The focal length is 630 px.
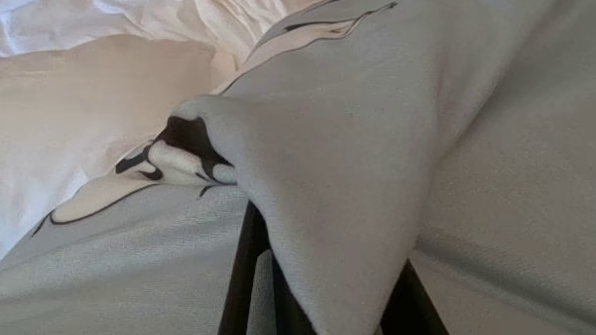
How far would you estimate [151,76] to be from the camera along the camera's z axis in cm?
99.9

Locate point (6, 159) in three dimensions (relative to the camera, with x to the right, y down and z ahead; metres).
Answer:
(-0.427, -0.012, 0.911)

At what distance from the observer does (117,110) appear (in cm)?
93.1

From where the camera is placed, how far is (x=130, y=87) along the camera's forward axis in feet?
3.17

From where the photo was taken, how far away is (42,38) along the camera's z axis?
1.25 meters

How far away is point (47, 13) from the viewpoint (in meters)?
1.31

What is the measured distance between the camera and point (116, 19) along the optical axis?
121.5 cm

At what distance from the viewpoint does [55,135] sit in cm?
91.4

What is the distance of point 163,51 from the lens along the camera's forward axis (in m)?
1.05

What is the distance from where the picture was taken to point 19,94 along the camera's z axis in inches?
37.81
